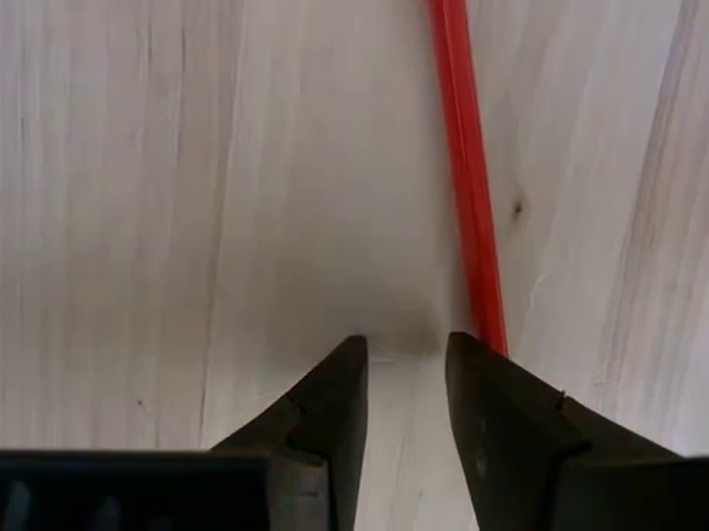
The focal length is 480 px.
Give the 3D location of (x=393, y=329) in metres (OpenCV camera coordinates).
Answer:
(0.009, 0.014, 0.105)

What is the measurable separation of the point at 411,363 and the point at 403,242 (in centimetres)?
2.8

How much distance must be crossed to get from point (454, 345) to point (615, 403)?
5.6 centimetres

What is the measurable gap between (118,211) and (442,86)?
67 mm

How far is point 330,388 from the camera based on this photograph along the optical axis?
74 millimetres

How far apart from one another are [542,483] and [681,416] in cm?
9.5

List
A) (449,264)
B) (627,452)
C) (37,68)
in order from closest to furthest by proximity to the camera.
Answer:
1. (627,452)
2. (37,68)
3. (449,264)

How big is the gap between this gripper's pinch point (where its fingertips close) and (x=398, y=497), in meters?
0.037

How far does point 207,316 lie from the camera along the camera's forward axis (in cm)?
9.7

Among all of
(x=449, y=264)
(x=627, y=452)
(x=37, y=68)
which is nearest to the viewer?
(x=627, y=452)

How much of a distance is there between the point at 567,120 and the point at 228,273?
78 millimetres

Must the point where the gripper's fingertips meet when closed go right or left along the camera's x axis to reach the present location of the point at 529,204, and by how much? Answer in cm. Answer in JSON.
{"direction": "right", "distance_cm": 2.9}

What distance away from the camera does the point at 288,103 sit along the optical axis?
91 millimetres

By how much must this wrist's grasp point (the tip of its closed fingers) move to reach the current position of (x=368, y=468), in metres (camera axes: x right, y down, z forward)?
(-0.006, 0.028, 0.002)

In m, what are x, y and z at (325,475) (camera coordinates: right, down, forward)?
(-0.004, 0.027, 0.060)

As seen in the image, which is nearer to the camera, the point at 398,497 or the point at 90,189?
the point at 90,189

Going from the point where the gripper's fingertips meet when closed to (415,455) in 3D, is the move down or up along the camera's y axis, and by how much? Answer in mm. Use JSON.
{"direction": "down", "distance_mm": 25}

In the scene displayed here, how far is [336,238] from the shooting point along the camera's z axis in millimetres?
98

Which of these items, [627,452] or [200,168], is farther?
[200,168]

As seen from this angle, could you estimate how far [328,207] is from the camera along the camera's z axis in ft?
0.317

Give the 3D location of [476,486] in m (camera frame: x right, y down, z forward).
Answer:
(0.021, 0.038, 0.081)

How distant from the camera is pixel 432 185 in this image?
0.099 meters

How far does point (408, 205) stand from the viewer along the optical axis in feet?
0.326

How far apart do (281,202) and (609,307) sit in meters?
0.081

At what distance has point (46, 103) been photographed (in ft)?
0.273

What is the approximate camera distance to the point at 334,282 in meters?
0.100
